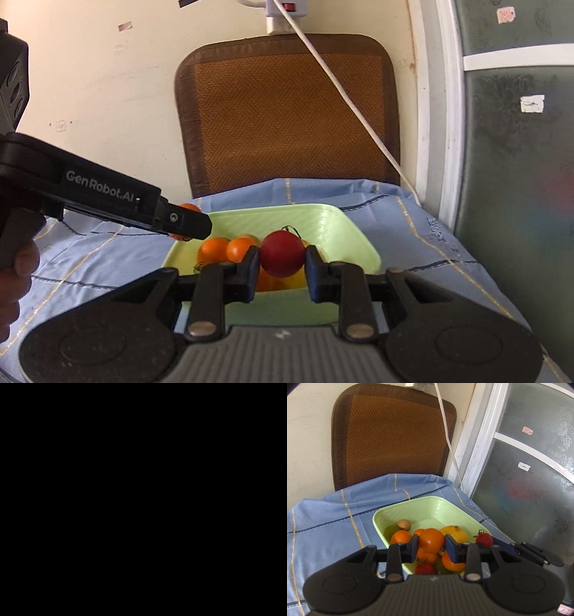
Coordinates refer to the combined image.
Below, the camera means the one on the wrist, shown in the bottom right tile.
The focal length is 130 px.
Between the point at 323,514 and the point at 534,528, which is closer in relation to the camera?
the point at 323,514

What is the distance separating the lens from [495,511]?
457 millimetres

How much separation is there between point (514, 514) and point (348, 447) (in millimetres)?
522

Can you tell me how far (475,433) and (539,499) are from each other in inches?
12.60

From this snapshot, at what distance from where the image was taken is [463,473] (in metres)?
0.509

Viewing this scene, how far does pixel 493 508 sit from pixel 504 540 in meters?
0.182

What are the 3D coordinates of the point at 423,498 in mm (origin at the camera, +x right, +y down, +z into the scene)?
(-22, -16, 287)

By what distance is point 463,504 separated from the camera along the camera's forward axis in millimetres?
406

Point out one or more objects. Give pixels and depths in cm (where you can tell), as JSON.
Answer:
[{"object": "blue checked cloth", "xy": [331, 512], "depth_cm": 23.7}, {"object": "small brown fruit", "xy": [404, 524], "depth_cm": 24.0}, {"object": "green tray", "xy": [431, 508], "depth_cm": 30.3}, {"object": "yellow round fruit", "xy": [455, 532]}, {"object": "frosted glass door", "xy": [529, 472]}, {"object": "orange tomato", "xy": [431, 540], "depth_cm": 13.6}]

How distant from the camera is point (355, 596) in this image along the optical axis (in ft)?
0.135

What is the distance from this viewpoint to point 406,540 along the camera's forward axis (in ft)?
0.631

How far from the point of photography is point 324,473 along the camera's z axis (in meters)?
0.239

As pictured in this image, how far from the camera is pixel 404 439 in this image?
12.52 inches

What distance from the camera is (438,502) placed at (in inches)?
11.91

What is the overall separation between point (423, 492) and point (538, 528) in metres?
0.389

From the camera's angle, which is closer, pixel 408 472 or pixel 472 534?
pixel 472 534

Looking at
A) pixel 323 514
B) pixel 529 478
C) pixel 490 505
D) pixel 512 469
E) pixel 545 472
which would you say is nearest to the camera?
pixel 323 514

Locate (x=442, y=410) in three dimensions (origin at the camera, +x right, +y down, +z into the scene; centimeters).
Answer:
(1.9, -20.8, 23.3)
